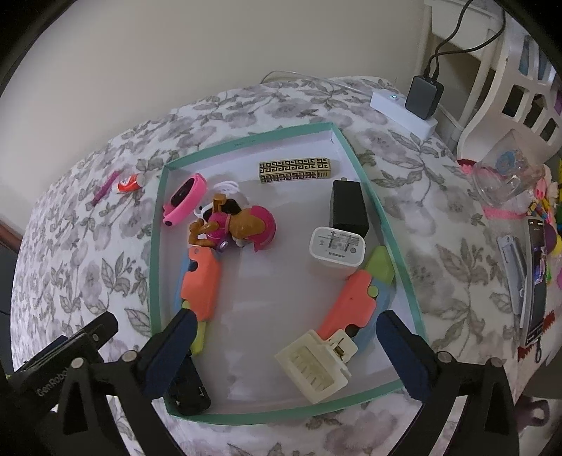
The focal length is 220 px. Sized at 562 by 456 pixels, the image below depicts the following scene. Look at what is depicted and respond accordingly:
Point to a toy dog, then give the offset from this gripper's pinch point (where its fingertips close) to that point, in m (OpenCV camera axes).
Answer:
(239, 221), offset (-0.040, -0.059, 0.054)

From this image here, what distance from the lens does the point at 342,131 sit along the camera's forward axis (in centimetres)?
27.0

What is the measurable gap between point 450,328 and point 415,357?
15.4cm

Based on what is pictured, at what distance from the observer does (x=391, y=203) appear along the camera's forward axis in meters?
0.218

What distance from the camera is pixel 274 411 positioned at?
0.465ft

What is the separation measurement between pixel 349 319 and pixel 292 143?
22.0 cm

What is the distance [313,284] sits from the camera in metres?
0.192

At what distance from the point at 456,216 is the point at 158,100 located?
0.607 metres

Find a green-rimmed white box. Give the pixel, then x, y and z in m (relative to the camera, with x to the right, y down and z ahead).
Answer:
(281,245), at (-0.004, -0.001, 0.209)

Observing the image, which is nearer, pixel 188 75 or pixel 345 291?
pixel 345 291

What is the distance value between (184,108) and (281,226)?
1.223ft

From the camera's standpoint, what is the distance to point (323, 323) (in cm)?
16.4

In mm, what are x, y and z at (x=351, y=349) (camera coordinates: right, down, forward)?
(49, 76, 142)

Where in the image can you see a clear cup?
[506,175]

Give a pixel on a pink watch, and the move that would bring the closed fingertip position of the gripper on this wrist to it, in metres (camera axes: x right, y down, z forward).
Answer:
(184, 200), offset (-0.105, -0.085, 0.076)

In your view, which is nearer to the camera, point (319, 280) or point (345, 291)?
point (345, 291)

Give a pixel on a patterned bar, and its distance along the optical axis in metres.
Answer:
(295, 169), 0.227 metres

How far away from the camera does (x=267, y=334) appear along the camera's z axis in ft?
0.586

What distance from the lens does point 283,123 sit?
28.8cm

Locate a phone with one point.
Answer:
(536, 277)

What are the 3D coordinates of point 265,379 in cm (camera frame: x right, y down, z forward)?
(-1.7, 11.5, 16.3)

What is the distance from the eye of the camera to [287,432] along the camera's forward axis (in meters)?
0.141

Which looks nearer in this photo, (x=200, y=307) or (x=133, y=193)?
(x=200, y=307)
